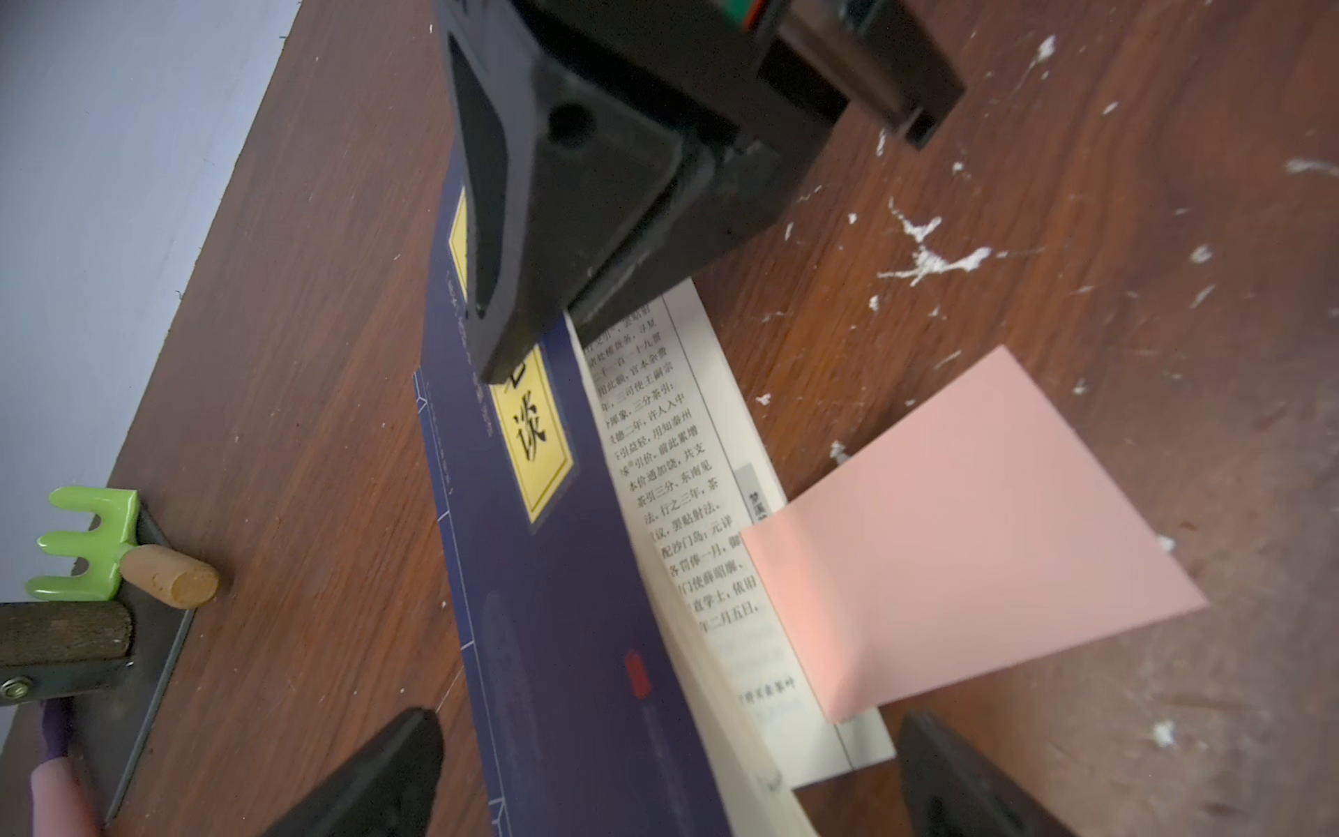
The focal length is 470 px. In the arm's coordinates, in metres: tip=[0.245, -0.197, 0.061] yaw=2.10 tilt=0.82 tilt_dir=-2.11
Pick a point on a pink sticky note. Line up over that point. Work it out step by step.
Pink sticky note: at (963, 536)
Spot straight below the gripper: (741, 660)
Error right in the picture ~ 0.058 m
Error up in the picture ~ 0.032 m
Picture right, in the arm's axes = (cos(yaw), sin(yaw)) = (cos(2.10), sin(2.10)) = (-0.505, 0.863)
Picture up, in the arm's axes = (-sin(yaw), cos(yaw)) = (-0.863, -0.505)
Move = error right * picture right + error up * picture up = 0.058 * (-0.505, 0.863) + 0.032 * (-0.863, -0.505) = (-0.057, 0.034) m
Target = tip + move = (0.245, -0.197) + (-0.057, 0.034) = (0.188, -0.163) m
Length of the move = sqrt((-0.057)**2 + 0.034**2) = 0.066 m
Lined up to begin with (within 0.02 m)? 0.066 >= 0.02, so no
